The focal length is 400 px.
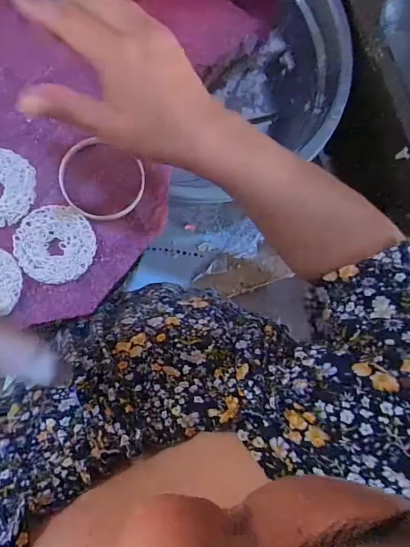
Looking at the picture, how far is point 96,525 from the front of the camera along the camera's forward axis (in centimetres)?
23.1

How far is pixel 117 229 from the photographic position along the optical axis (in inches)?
16.91

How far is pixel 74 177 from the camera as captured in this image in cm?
42.8

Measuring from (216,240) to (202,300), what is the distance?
283mm

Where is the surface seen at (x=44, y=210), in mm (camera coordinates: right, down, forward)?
(-169, -67, 421)

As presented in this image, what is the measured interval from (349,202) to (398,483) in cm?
23.5

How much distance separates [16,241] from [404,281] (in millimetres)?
359

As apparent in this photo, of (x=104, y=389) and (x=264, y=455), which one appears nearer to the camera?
(x=264, y=455)

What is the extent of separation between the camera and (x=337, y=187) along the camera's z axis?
363 mm

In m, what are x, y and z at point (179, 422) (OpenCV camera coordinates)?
(-0.017, 0.097, 0.261)

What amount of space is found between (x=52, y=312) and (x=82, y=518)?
0.728ft

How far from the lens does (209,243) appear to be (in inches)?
25.25

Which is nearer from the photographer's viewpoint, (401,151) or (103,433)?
(103,433)

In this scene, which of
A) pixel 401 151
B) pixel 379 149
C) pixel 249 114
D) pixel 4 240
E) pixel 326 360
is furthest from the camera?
pixel 249 114

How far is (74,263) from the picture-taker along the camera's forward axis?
418 mm

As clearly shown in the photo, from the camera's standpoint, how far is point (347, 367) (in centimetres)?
25.2

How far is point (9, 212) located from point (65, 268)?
0.084 metres

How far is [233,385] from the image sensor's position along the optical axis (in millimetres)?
269

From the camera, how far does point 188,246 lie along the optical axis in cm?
63.6

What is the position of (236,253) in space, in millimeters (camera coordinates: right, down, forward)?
(50, -32, 652)

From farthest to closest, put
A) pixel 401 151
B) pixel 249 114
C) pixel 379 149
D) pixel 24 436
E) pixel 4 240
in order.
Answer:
pixel 249 114 > pixel 379 149 > pixel 401 151 > pixel 4 240 > pixel 24 436

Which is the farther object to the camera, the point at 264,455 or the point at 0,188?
the point at 0,188

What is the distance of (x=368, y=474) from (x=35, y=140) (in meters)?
0.422
